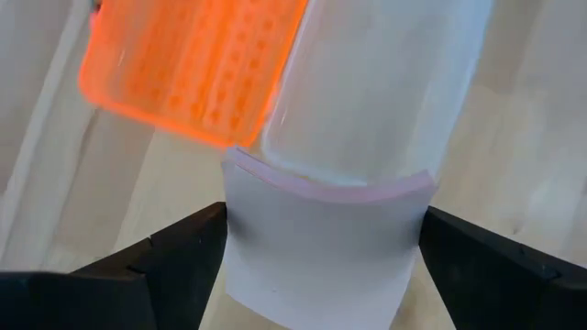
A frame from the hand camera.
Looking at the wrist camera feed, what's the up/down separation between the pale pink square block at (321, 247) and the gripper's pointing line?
0.4 centimeters down
